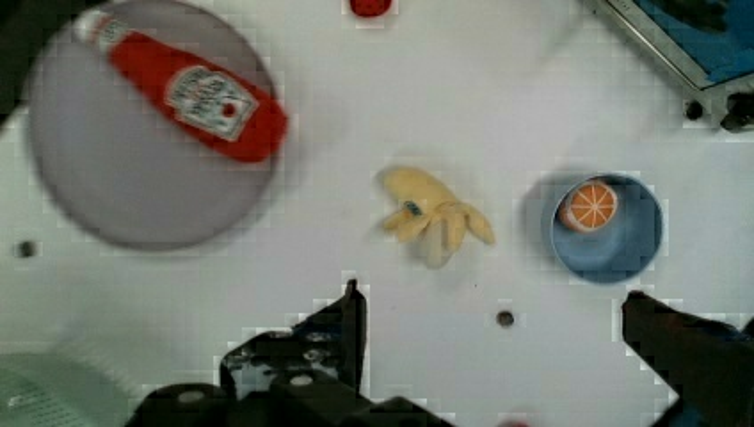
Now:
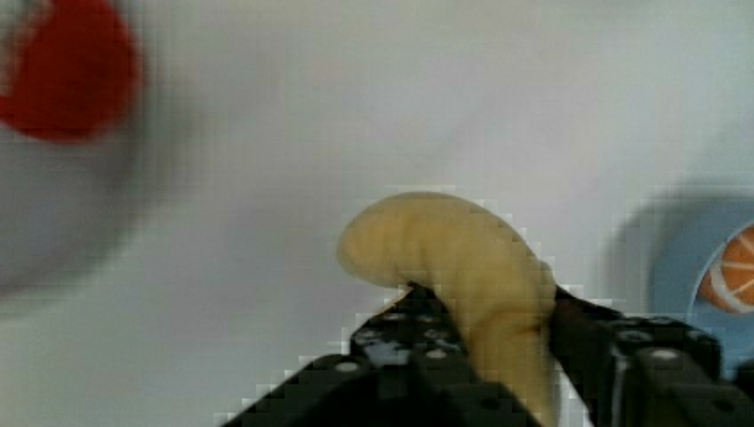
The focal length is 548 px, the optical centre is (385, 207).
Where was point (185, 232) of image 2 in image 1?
[271, 239]
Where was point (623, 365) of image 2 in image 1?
on the gripper
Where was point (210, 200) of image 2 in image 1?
[282, 222]
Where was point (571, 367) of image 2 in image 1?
on the gripper
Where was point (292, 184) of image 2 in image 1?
[322, 213]
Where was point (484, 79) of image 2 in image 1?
[414, 156]
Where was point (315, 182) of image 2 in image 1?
[333, 211]
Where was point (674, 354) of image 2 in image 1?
on the gripper
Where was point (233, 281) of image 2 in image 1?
[296, 262]
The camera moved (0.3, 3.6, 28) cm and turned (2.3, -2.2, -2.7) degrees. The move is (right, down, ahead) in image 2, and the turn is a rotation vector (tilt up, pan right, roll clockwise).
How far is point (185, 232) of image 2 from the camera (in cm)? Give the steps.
Match in image 1: (271, 239)
Lens distortion: small
Corrected for the turn = (271, 239) rotated by (-2.3, 2.2, 2.7) degrees = (291, 256)
Disparity in x = 291 - 185 = 106 px
Pixels from centre = 291 - 385 = -94 px
Depth = (focal length · move right - pixels from centre · move ahead) / disparity = (548 · 0.3 - (-94) · 28) / 106 = (164.4 - (-2632)) / 106 = 2796.4 / 106 = 26.4 cm
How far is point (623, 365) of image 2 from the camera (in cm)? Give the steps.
Match in image 1: it moves with the camera, so can't triangulate
Depth by eye ≈ 12.0 cm
